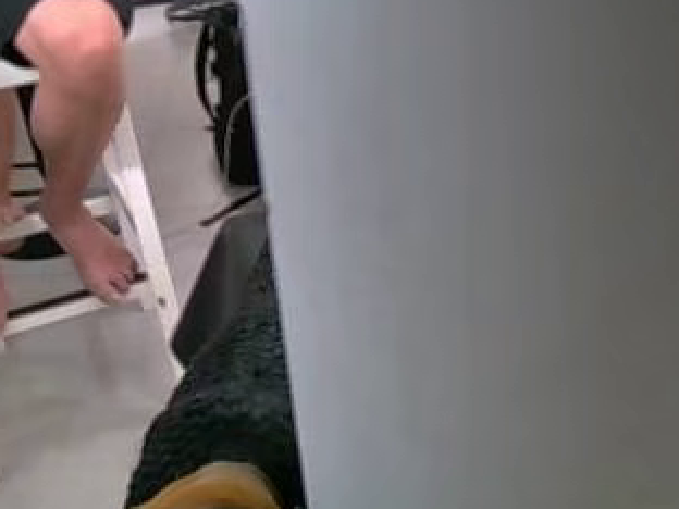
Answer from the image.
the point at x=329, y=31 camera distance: 2 in
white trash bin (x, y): Can't see any white trash bin
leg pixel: x=675, y=153
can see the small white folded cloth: No
